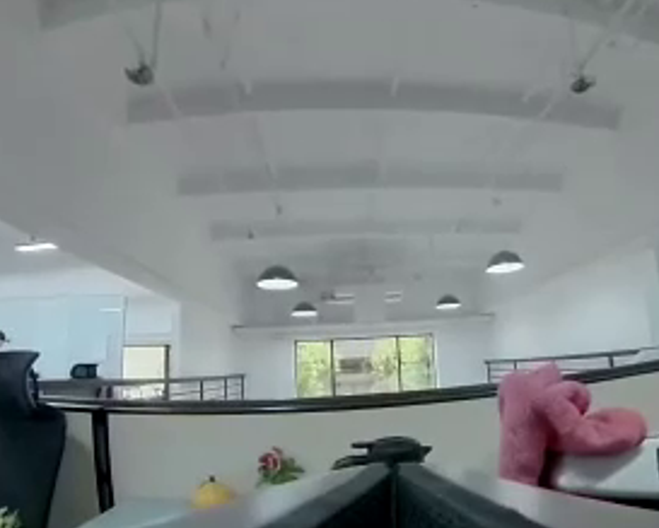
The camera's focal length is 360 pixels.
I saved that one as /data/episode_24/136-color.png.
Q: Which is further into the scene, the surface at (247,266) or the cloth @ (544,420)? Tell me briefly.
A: The surface at (247,266).
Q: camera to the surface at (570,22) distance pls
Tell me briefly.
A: Approximately 222 cm.
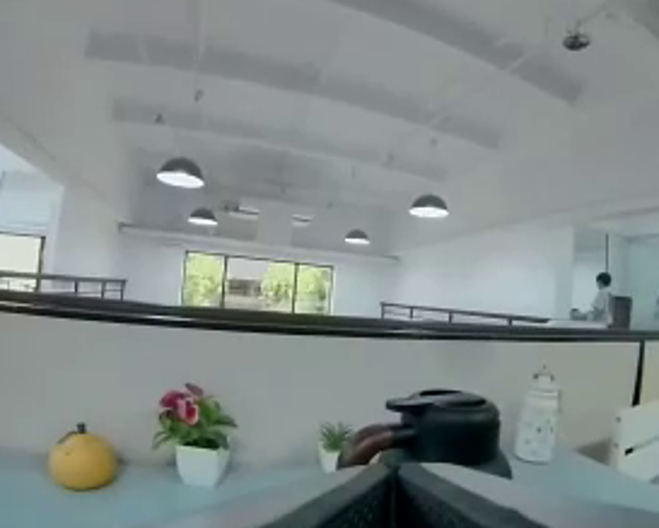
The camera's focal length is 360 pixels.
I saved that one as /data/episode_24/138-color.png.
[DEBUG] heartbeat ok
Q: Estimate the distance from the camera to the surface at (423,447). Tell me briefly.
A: Approximately 29 cm.
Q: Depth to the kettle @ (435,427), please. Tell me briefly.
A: 29 cm, roughly.
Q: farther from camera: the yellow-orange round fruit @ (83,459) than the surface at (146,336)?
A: no
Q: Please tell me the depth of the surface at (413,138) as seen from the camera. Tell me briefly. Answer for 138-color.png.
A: Roughly 489 cm.
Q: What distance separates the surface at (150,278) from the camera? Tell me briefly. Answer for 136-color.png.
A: Its depth is about 450 cm.
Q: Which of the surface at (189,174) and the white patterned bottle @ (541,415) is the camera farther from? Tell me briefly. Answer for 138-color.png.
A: It would be the surface at (189,174).
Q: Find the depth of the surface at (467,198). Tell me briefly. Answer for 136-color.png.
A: Approximately 503 cm.
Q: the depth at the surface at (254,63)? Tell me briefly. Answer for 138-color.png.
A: Estimated at 399 cm.
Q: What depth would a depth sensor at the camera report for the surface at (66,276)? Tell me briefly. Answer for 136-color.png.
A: About 517 cm from the camera.
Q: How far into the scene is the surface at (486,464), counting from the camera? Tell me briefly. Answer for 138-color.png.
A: It's about 29 cm away.
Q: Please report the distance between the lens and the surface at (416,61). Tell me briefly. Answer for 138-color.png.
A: 362 cm or so.
